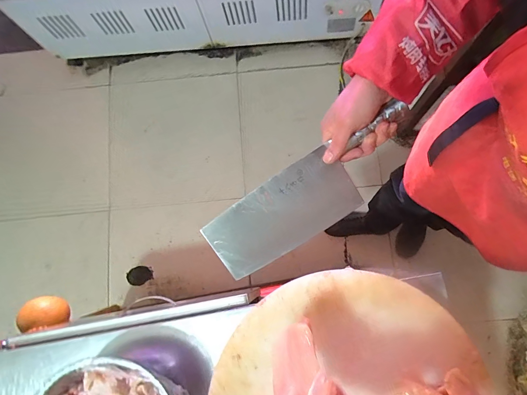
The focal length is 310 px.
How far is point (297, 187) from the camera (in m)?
0.426
